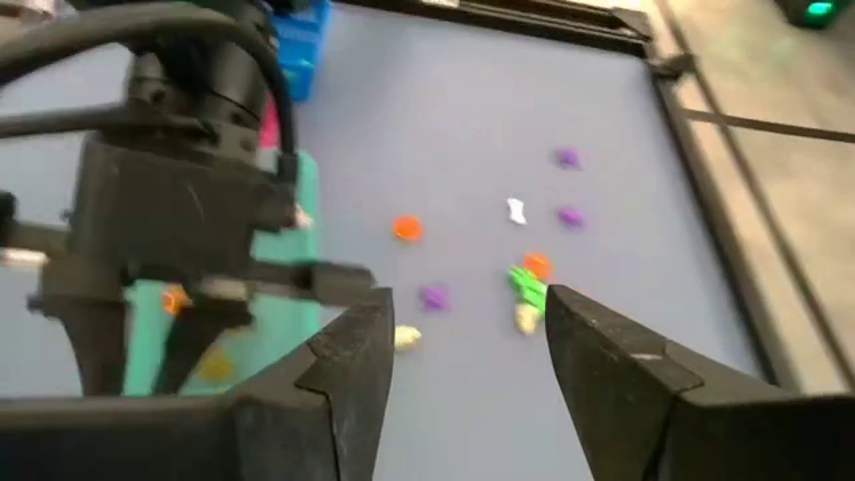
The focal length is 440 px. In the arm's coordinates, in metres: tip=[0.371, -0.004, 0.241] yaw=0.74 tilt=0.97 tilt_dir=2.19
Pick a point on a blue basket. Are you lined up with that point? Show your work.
Blue basket: at (301, 27)
Going straight down, the gripper lands at: (382, 454)
Offset right in the image ≈ -0.118 m
Offset up in the image ≈ 0.396 m
Image right, in the arm's axes = (cos(yaw), sin(yaw)) = (cos(0.74), sin(0.74)) = (0.738, 0.674)
Image up, in the arm's axes = (-sin(yaw), cos(yaw)) = (-0.674, 0.738)
Move = offset right · image right + offset up · image up = -0.118 · (0.738, 0.674) + 0.396 · (-0.674, 0.738) = (-0.354, 0.213) m
New position = tip + move = (0.371, -0.004) + (-0.354, 0.213) = (0.017, 0.209) m
Length of the move = √((-0.354)² + 0.213²) = 0.413 m
Lined up (within 0.02 m)? 0.413 ≥ 0.02, so no
